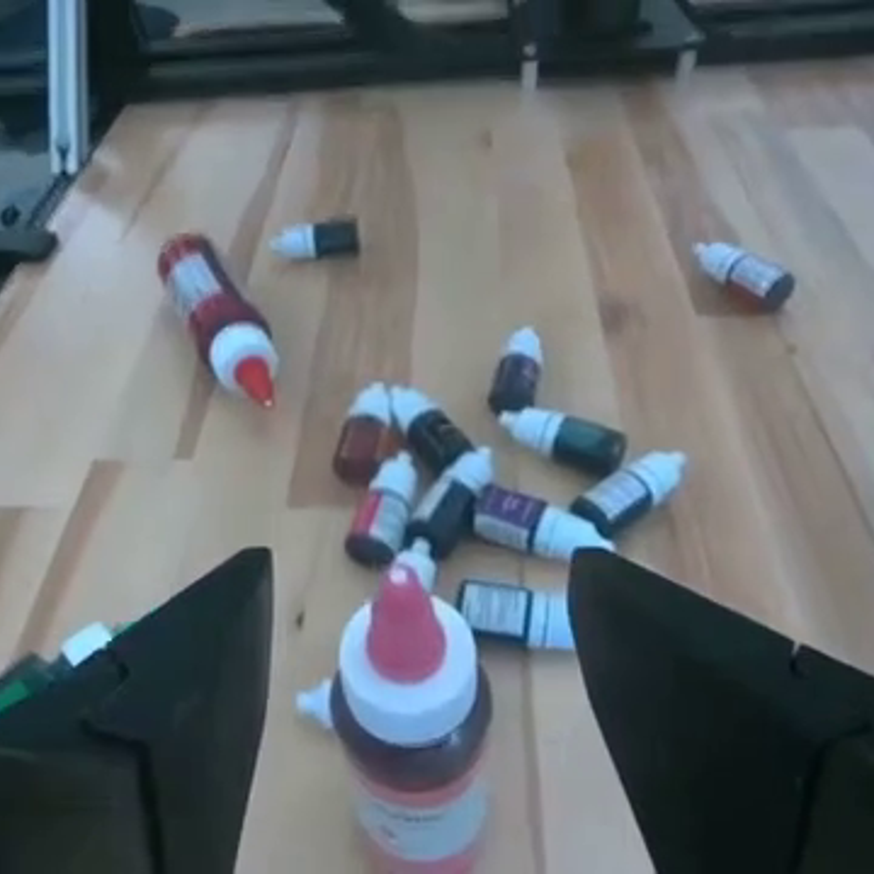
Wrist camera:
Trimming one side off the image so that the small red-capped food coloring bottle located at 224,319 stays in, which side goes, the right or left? Right.
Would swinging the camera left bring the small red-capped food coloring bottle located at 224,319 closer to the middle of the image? Yes.
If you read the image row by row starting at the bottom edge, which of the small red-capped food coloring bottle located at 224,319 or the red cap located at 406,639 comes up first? The red cap.
